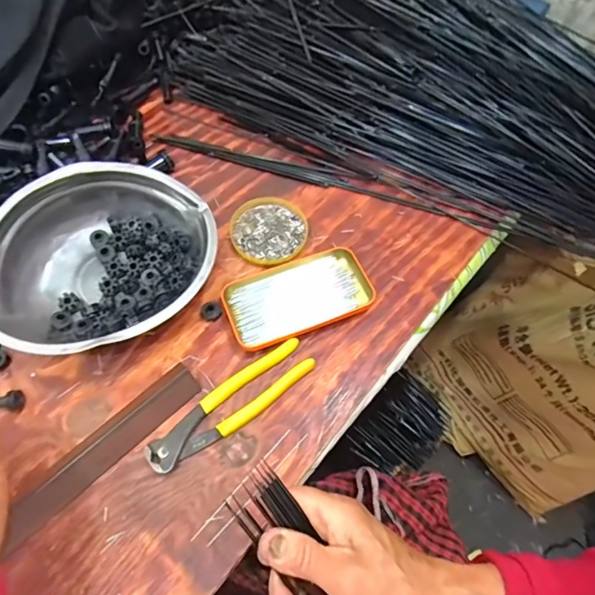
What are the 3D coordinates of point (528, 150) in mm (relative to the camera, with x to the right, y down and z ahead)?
(277, -176, 567)

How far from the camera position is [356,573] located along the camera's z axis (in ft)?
0.964

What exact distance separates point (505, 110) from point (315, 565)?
541 millimetres

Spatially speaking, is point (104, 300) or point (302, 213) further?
point (302, 213)

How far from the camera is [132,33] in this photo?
0.585m

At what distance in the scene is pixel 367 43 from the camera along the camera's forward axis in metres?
0.590

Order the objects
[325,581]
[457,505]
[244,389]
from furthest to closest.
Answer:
[457,505], [244,389], [325,581]

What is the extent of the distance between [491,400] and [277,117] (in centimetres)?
76.4

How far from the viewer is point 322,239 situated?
0.528 meters

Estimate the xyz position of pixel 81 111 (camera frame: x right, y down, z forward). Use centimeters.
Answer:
(-28.3, -24.3, 62.2)

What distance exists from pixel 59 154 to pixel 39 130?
0.129 ft

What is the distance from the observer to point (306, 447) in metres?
0.417

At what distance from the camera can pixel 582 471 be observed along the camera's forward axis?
37.16 inches

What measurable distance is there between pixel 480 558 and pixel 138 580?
0.256m

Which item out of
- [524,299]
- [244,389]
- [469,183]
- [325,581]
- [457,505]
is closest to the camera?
[325,581]

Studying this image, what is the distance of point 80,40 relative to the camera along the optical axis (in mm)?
561

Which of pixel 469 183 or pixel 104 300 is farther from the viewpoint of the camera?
pixel 469 183

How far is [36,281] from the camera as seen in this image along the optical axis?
46.5 cm

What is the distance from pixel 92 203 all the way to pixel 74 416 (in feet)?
0.738

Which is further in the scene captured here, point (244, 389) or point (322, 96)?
point (322, 96)

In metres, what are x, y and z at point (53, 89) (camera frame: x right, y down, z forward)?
(-0.295, -0.251, 0.573)

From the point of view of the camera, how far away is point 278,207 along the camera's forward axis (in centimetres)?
54.0

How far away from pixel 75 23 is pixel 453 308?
0.992 metres
